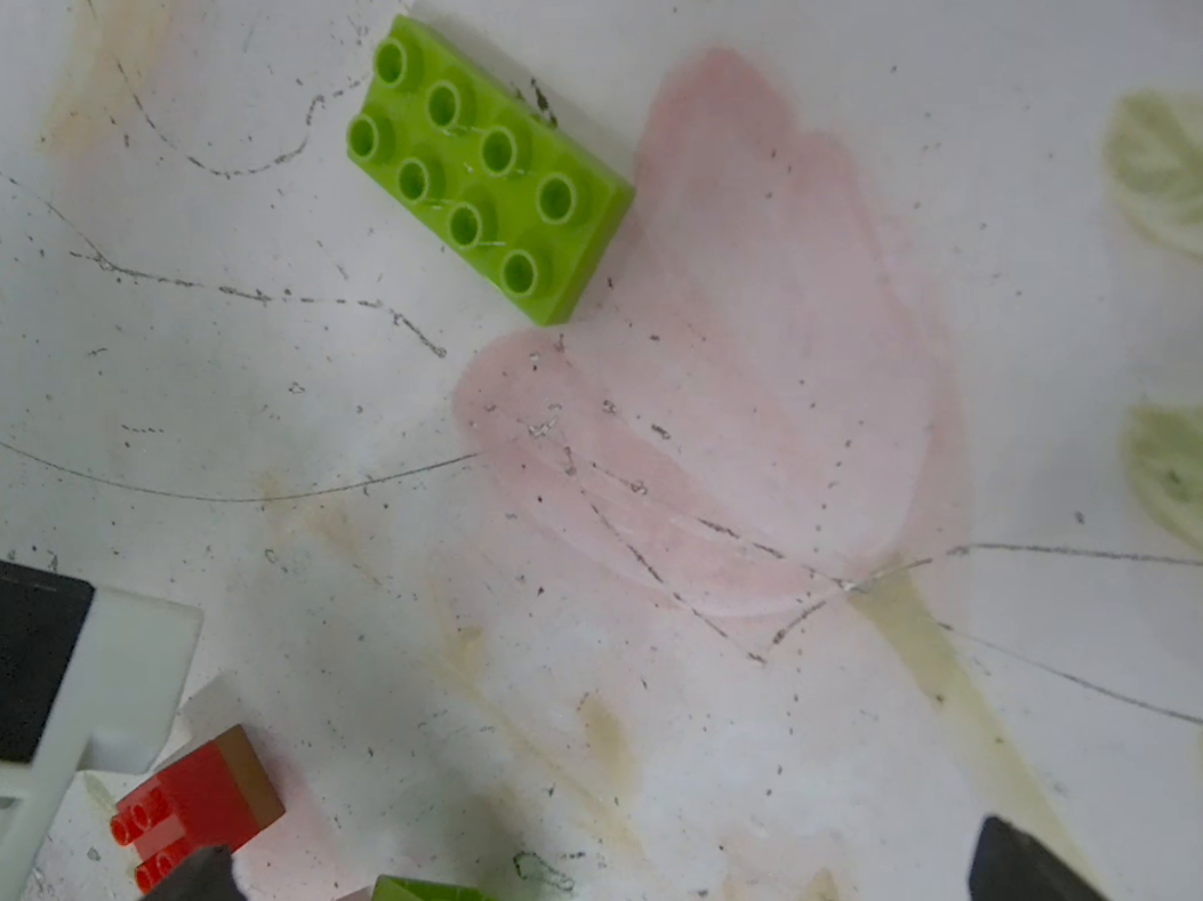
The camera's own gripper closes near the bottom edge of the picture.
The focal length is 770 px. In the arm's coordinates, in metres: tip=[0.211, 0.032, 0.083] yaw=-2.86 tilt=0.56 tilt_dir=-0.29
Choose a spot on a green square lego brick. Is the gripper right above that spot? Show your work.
Green square lego brick: pixel (495, 182)
Spot straight below the gripper: (775, 649)
Offset right in the picture ≈ -0.060 m
Offset up in the picture ≈ 0.089 m
Picture right, in the arm's axes = (cos(yaw), sin(yaw)) = (cos(-2.86), sin(-2.86)) = (-0.961, -0.278)
Picture up, in the arm's axes = (-sin(yaw), cos(yaw)) = (0.278, -0.961)
Move = offset right × picture right + offset up × picture up = -0.060 × (-0.961, -0.278) + 0.089 × (0.278, -0.961) = (0.082, -0.069) m
Goal = tip + move = (0.211, 0.032) + (0.082, -0.069) = (0.293, -0.037) m
Length of the move = √(0.082² + (-0.069)²) = 0.107 m
Lined up (within 0.02 m)? 0.107 ≥ 0.02, so no
